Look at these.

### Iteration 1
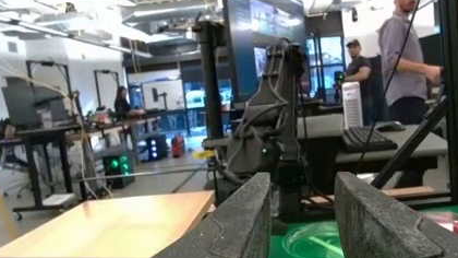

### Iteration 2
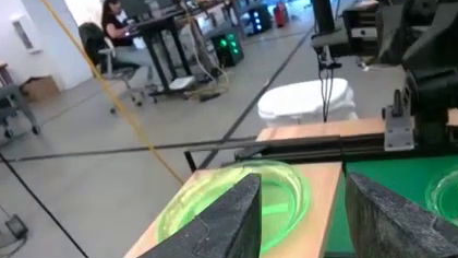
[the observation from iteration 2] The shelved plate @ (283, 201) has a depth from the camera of 0.35m.
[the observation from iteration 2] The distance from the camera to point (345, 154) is 0.64m.
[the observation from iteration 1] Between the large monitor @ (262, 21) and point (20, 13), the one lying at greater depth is point (20, 13).
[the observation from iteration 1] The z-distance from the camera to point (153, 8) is 5.43m.
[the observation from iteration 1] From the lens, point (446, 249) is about 0.06m away.
